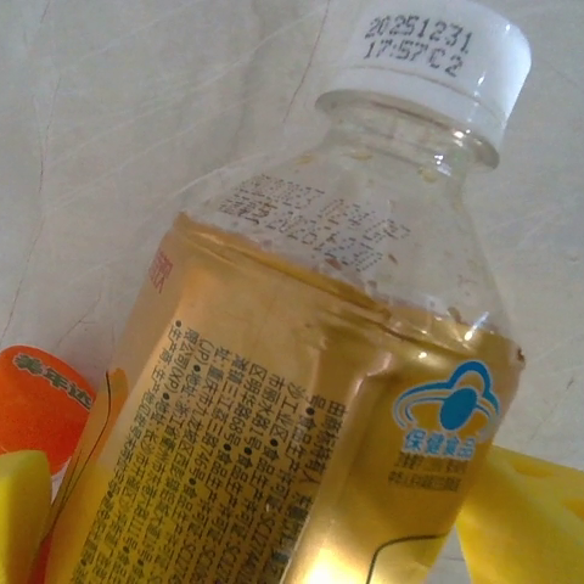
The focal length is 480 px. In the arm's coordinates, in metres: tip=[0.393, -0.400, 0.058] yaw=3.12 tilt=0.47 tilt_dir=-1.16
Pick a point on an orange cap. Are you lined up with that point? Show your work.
Orange cap: pixel (28, 402)
Going straight down, the gripper lands at: (248, 474)
Gap right in the image ≈ -0.052 m
Gap up in the image ≈ 0.011 m
Image right, in the arm's axes = (cos(yaw), sin(yaw)) = (cos(3.12), sin(3.12)) = (-1.000, 0.022)
Image up, in the arm's axes = (-sin(yaw), cos(yaw)) = (-0.022, -1.000)
Move = gap right · image right + gap up · image up = -0.052 · (-1.000, 0.022) + 0.011 · (-0.022, -1.000) = (0.052, -0.012) m
Target = tip + move = (0.393, -0.400) + (0.052, -0.012) = (0.445, -0.412) m
Length of the move = √(0.052² + (-0.012)²) = 0.053 m
Lined up (within 0.02 m)? 0.053 ≥ 0.02, so no
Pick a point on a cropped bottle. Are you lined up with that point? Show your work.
Cropped bottle: pixel (318, 365)
Going straight down, the gripper lands at: (248, 474)
Gap right in the image ≈ 0.014 m
Gap up in the image ≈ 0.027 m
Image right, in the arm's axes = (cos(yaw), sin(yaw)) = (cos(3.12), sin(3.12)) = (-1.000, 0.022)
Image up, in the arm's axes = (-sin(yaw), cos(yaw)) = (-0.022, -1.000)
Move = gap right · image right + gap up · image up = 0.014 · (-1.000, 0.022) + 0.027 · (-0.022, -1.000) = (-0.015, -0.027) m
Target = tip + move = (0.393, -0.400) + (-0.015, -0.027) = (0.378, -0.427) m
Length of the move = √((-0.015)² + (-0.027)²) = 0.031 m
Lined up (within 0.02 m)? 0.031 ≥ 0.02, so no
